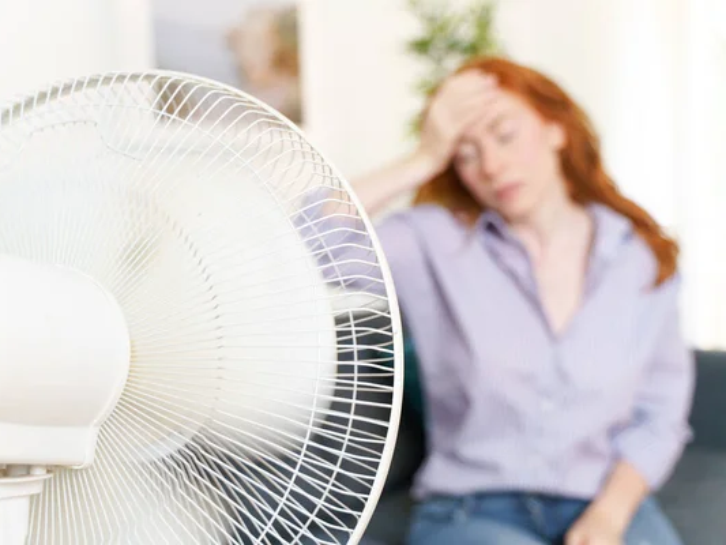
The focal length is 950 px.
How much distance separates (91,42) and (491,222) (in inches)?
25.8

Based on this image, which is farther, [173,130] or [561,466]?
[561,466]

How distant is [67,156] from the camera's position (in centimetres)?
69

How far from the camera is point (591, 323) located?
130 centimetres

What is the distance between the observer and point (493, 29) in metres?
2.47

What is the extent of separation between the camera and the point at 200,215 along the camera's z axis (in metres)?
0.63

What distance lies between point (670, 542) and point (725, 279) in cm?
147

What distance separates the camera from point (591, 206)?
56.2 inches

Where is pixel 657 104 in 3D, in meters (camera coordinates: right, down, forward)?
(0.77, -0.44, 2.48)

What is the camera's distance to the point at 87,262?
25.8 inches

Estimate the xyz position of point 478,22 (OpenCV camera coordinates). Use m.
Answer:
(0.27, -0.58, 2.20)

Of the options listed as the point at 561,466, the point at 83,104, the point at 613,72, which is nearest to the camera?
the point at 83,104

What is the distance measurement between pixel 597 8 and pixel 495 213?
1.31m

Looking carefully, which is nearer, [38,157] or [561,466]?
[38,157]

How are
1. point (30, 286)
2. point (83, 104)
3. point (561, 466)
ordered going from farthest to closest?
point (561, 466)
point (83, 104)
point (30, 286)

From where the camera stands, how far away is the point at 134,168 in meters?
0.65

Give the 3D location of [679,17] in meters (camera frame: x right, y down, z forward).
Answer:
(0.84, -0.68, 2.54)

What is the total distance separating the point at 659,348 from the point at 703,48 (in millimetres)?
1410

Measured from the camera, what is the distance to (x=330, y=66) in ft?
7.28

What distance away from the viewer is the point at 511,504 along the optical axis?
1.25 meters

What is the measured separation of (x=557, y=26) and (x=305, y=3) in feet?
2.79

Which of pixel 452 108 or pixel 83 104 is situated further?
pixel 452 108

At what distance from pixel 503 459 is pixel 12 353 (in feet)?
2.70
